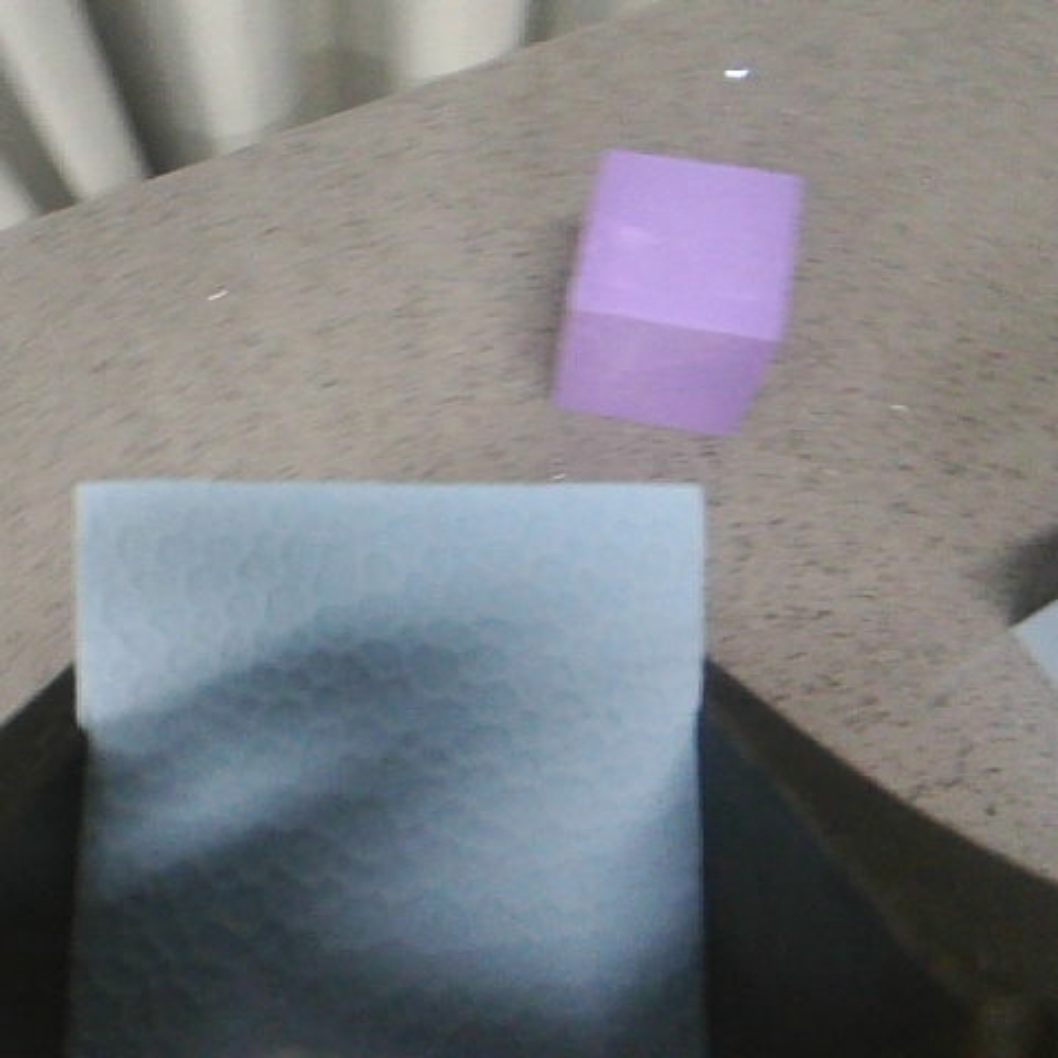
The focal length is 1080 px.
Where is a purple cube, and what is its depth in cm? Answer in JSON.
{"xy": [679, 292], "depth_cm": 30.9}
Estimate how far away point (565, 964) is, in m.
0.10
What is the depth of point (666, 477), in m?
0.35
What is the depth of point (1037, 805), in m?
0.30
